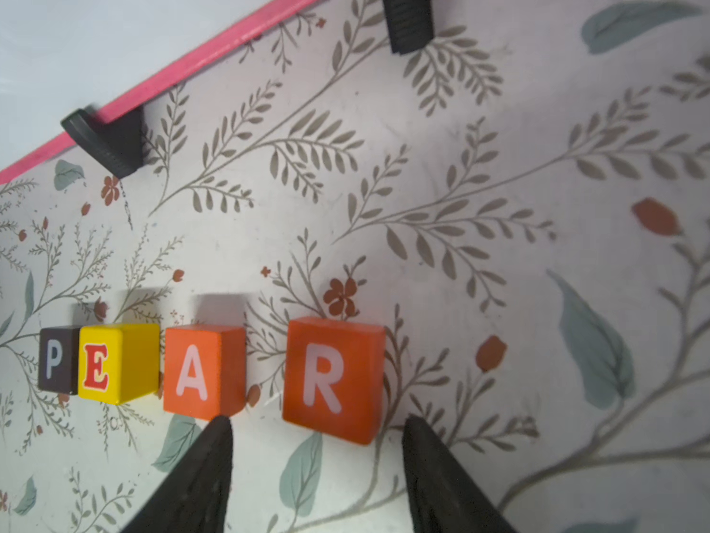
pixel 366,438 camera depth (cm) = 9
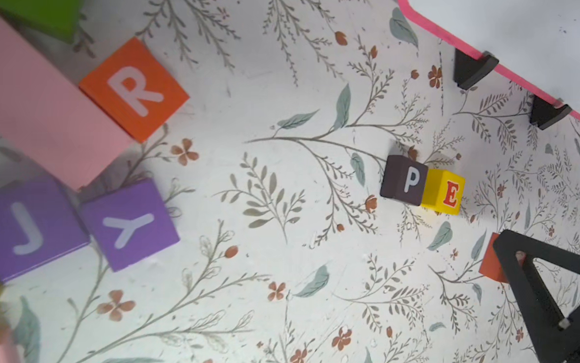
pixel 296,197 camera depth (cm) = 21
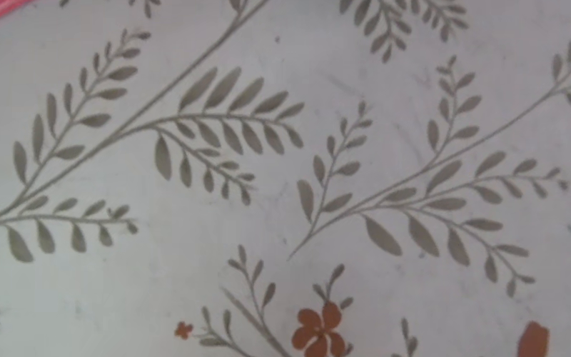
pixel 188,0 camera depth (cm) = 13
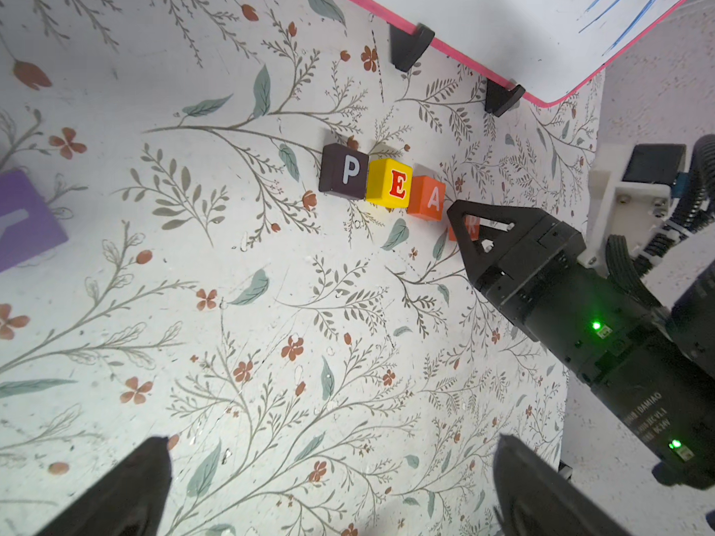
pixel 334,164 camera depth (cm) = 22
